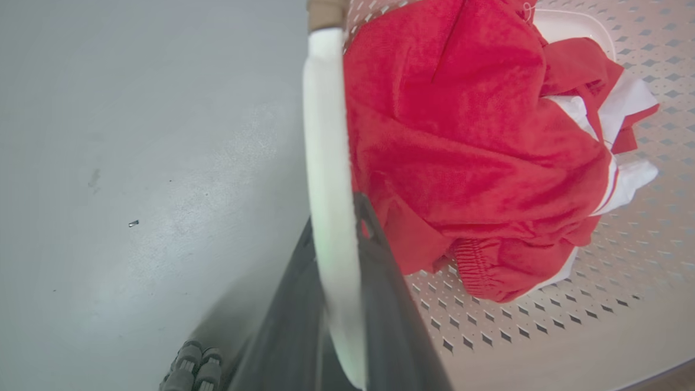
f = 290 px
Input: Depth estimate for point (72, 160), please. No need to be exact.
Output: 30 cm
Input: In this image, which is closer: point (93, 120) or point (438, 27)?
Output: Point (438, 27)
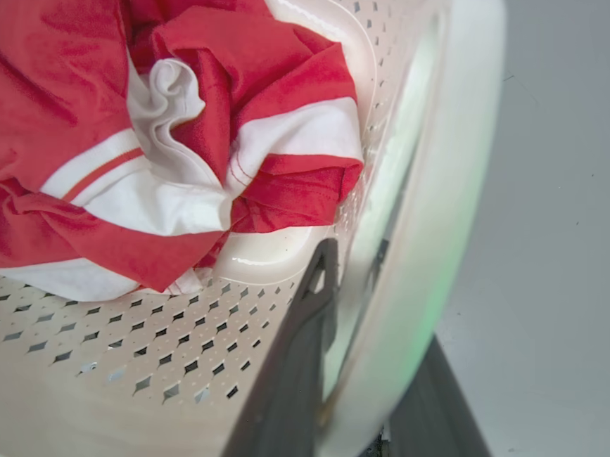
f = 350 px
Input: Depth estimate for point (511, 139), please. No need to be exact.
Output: 37 cm
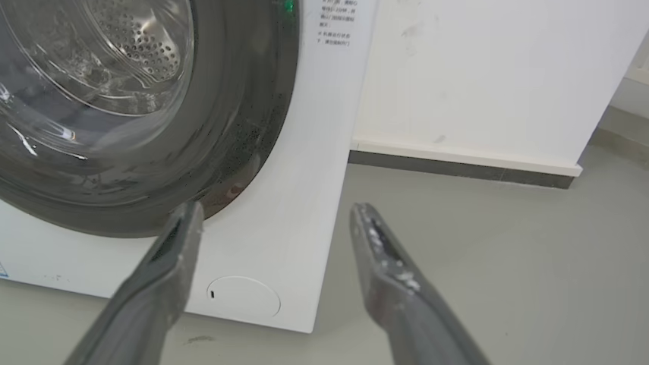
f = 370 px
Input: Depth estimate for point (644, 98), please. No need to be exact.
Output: 134 cm
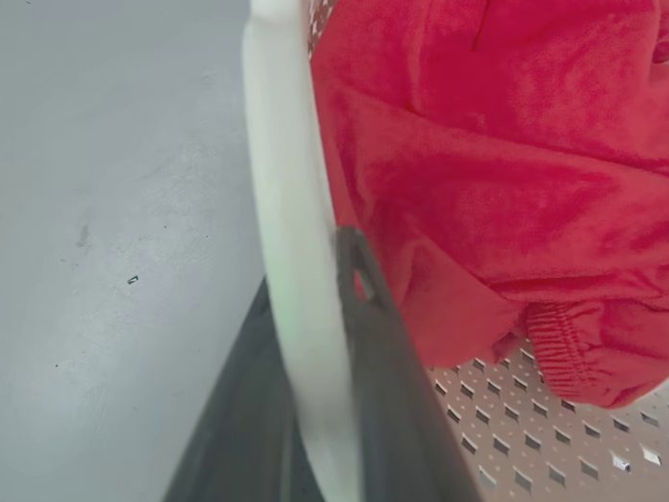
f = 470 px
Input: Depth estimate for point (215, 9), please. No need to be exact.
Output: 40 cm
